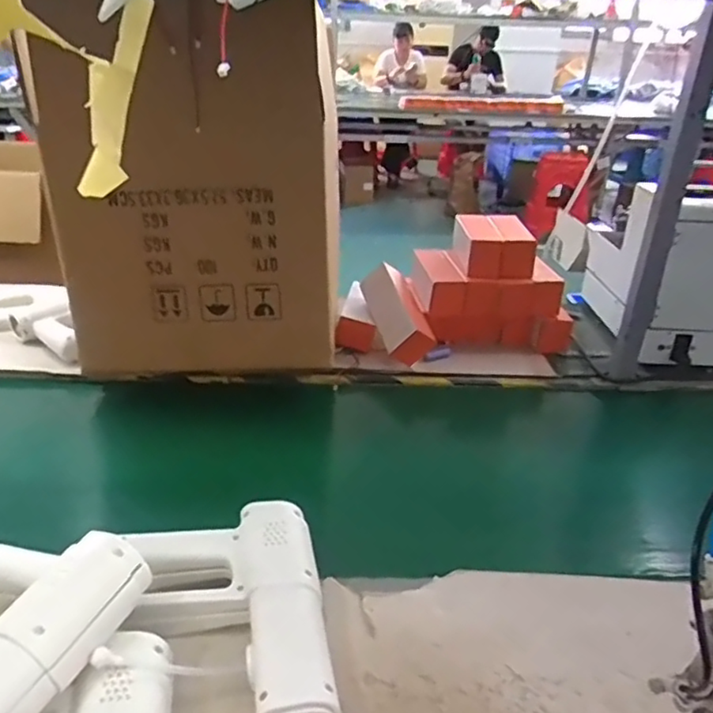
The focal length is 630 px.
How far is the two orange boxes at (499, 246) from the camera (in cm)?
112.6
